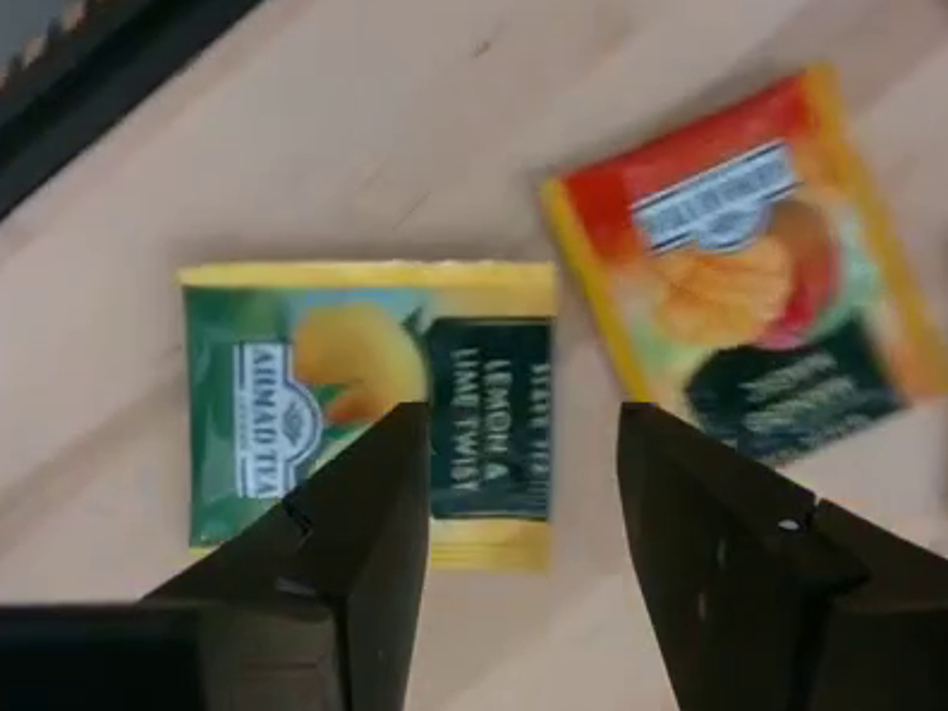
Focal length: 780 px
Prompt: Which border of the frame, left or right, lies nearest the orange-red sachet at pixel (752,266)?
1. left
2. right
Response: 2. right

Prompt: Is it false that the orange-red sachet at pixel (752,266) sits right of the photo's centre?
1. yes
2. no
Response: 2. no

